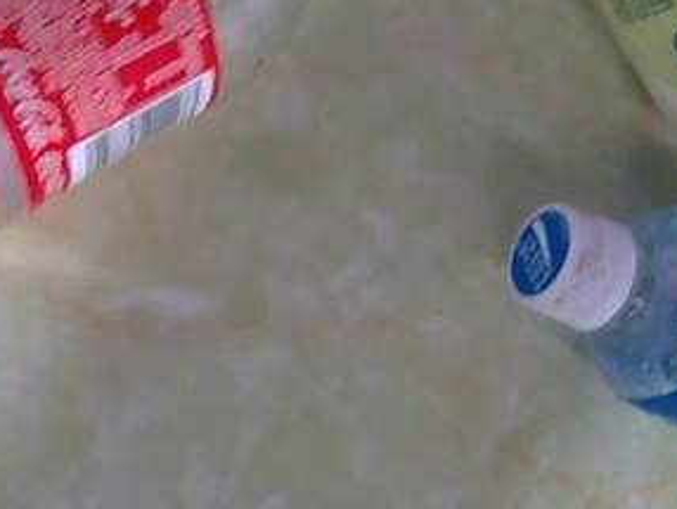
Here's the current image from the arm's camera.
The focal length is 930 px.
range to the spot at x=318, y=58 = 25.4 centimetres
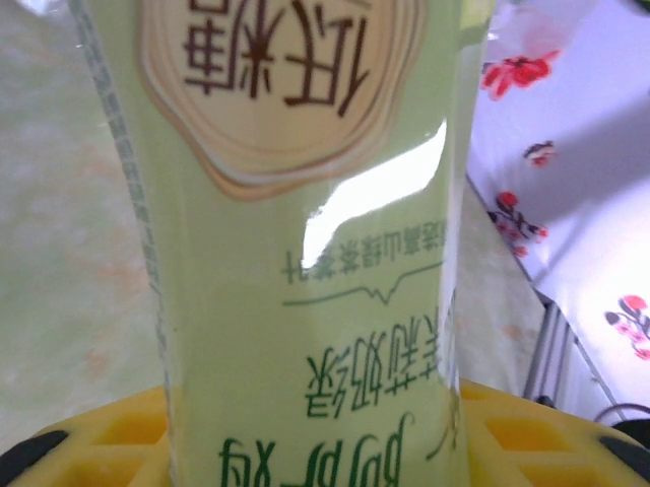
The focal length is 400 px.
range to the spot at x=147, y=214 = 5.4 centimetres
